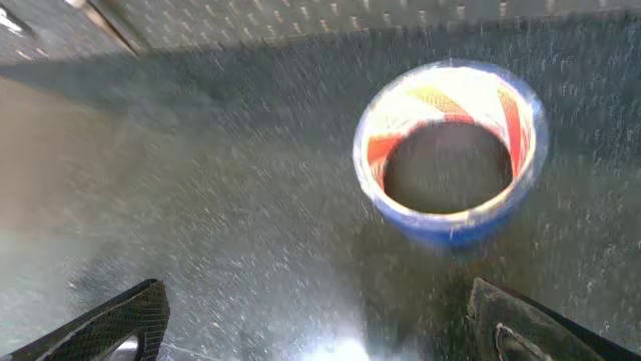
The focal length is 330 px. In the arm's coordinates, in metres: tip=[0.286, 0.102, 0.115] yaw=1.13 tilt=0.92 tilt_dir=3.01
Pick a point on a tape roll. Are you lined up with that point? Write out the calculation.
Tape roll: at (453, 90)
Where the gripper would land, going straight down: (388, 298)
Offset right in the picture ≈ 0.049 m
Offset up in the picture ≈ 0.107 m
Picture right, in the arm's axes = (cos(yaw), sin(yaw)) = (cos(1.13), sin(1.13)) = (0.427, 0.904)
Picture up, in the arm's axes = (-sin(yaw), cos(yaw)) = (-0.904, 0.427)
Move = offset right × picture right + offset up × picture up = 0.049 × (0.427, 0.904) + 0.107 × (-0.904, 0.427) = (-0.076, 0.090) m
New position = tip + move = (0.286, 0.102) + (-0.076, 0.090) = (0.210, 0.192) m
Length of the move = √((-0.076)² + 0.090²) = 0.118 m
Lined up (within 0.02 m)? 0.118 ≥ 0.02, so no
